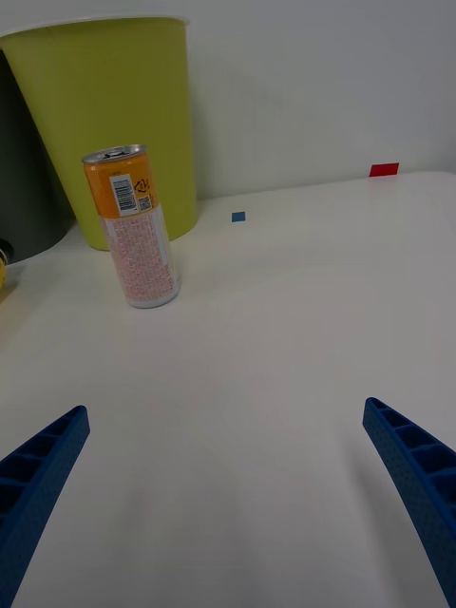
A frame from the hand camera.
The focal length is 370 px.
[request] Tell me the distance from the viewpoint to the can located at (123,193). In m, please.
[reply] Somewhere near 0.283 m.
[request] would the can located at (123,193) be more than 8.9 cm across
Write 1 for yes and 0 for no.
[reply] 0
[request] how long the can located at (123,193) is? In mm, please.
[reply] Around 136 mm long.
